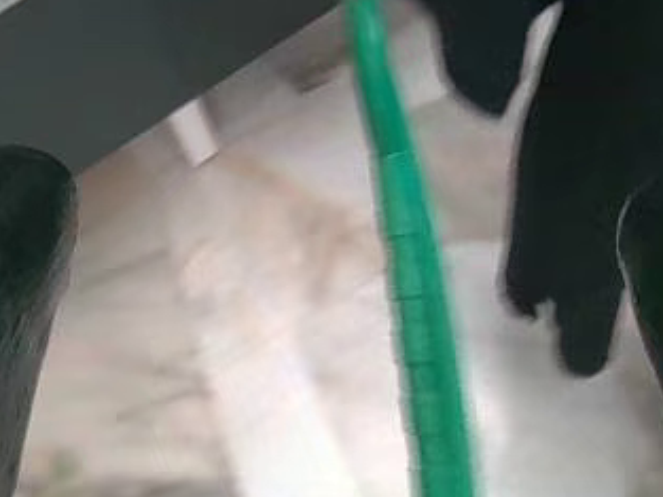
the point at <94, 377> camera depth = 95.5 cm
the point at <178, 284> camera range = 99.7 cm
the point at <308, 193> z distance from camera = 103.3 cm
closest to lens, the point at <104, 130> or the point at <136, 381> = the point at <104, 130>
